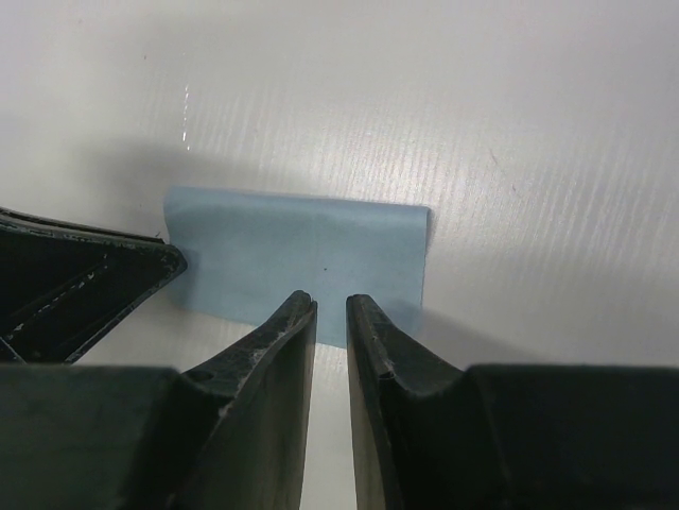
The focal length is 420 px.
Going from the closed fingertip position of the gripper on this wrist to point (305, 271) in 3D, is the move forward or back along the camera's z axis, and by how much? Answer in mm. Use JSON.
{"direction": "forward", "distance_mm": 51}

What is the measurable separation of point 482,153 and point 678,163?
0.222 ft

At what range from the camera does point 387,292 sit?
18.6cm

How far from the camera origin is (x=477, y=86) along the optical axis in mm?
173

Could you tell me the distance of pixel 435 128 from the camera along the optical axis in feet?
0.589

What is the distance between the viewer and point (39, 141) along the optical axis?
0.270 metres

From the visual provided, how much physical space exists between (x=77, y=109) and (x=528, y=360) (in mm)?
288

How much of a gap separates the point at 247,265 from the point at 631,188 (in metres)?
0.169

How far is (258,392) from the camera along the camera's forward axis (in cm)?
6.4

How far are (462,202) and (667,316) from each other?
3.33 inches

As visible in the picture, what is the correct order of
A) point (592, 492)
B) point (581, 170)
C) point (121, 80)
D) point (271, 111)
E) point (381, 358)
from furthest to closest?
point (121, 80), point (271, 111), point (581, 170), point (381, 358), point (592, 492)

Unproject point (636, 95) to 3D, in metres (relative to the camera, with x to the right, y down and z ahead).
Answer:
(0.111, -0.058, 0.153)

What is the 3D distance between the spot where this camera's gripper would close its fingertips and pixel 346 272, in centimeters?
4.5

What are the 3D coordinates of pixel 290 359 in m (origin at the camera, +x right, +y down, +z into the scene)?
(-0.010, 0.023, 0.089)

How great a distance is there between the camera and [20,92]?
277 millimetres

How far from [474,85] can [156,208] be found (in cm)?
17.7

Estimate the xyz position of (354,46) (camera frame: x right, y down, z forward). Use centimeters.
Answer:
(0.8, -9.6, 19.3)

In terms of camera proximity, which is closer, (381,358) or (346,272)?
(381,358)

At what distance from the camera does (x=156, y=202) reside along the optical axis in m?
0.235

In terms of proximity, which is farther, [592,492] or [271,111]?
[271,111]

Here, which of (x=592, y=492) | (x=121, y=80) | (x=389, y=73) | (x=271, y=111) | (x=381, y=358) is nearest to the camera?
(x=592, y=492)

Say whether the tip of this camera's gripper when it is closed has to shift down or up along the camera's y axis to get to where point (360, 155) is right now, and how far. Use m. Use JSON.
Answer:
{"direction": "up", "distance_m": 0.063}

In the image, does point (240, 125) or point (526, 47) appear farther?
point (240, 125)

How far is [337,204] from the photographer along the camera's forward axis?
193 millimetres

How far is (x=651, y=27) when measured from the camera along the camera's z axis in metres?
0.151

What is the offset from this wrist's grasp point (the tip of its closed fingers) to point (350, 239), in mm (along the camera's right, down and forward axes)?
(9, -24, 42)

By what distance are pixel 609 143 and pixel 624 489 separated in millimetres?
163
